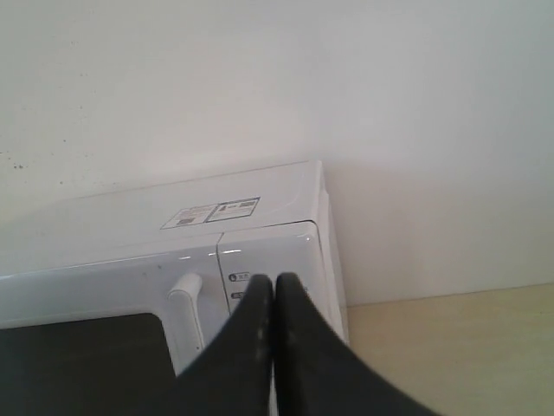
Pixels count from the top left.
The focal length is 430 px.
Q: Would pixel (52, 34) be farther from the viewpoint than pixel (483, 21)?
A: yes
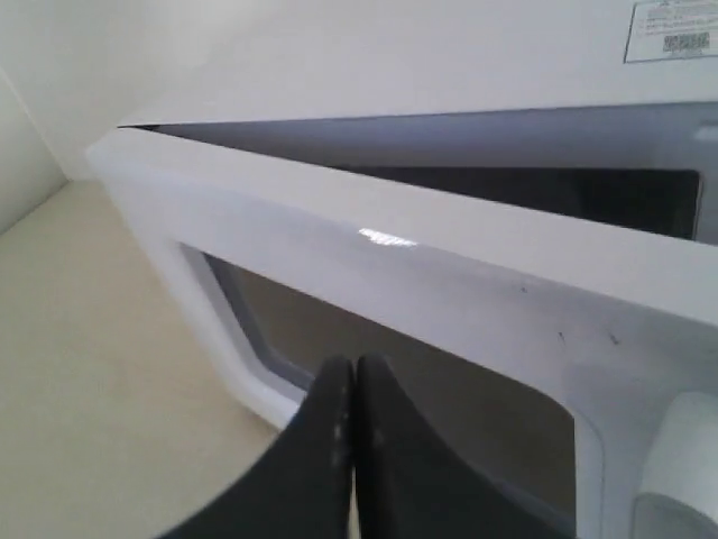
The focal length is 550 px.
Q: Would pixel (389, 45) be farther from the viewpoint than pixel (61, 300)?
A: no
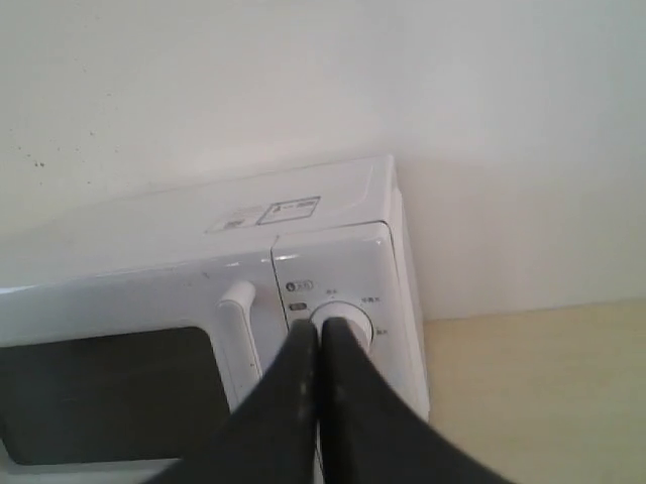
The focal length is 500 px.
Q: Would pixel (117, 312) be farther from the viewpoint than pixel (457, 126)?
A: no
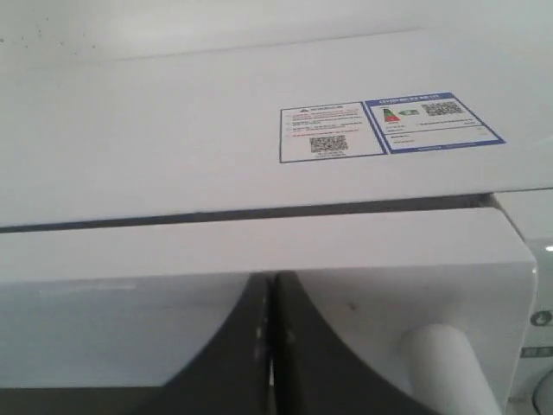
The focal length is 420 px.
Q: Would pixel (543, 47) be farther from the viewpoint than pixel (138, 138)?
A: yes
